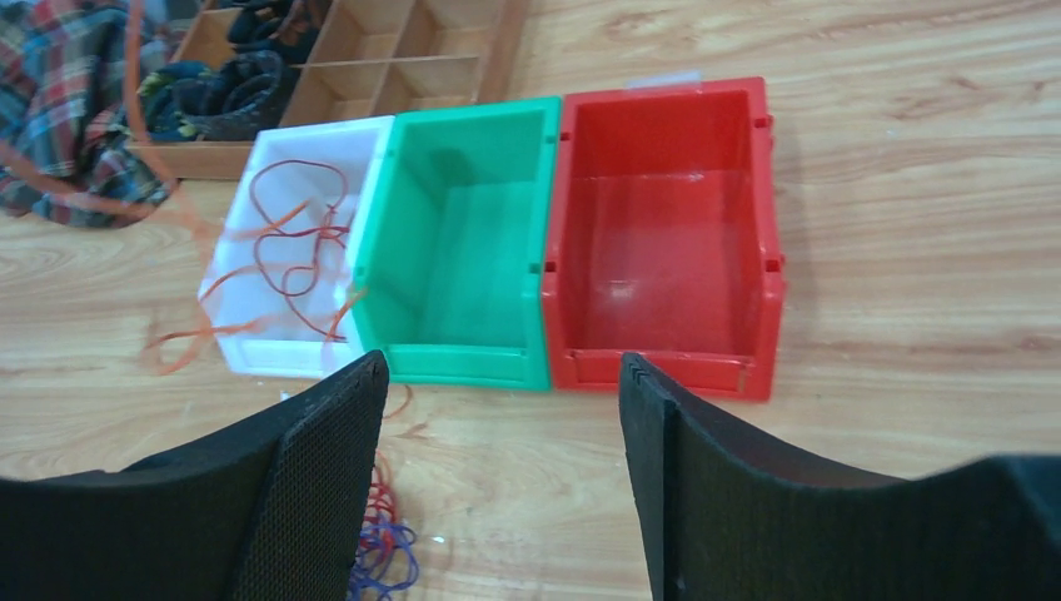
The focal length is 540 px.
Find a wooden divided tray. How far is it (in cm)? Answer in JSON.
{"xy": [411, 55], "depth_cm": 47.8}
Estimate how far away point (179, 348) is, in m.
0.46
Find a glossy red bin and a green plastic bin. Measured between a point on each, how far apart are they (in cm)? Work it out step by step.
Glossy red bin: pixel (665, 259), depth: about 36.2 cm
Green plastic bin: pixel (447, 268), depth: about 40.7 cm
Offset in the image plane: about 15.3 cm
Depth offset = 40.7 - 36.2 = 4.5 cm
Distance = sqrt(offset in the image plane^2 + depth offset^2) = sqrt(15.3^2 + 4.5^2) = 15.9 cm
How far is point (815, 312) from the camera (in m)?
0.32
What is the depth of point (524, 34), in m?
0.49
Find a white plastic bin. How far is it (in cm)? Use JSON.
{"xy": [278, 351], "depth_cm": 37.2}
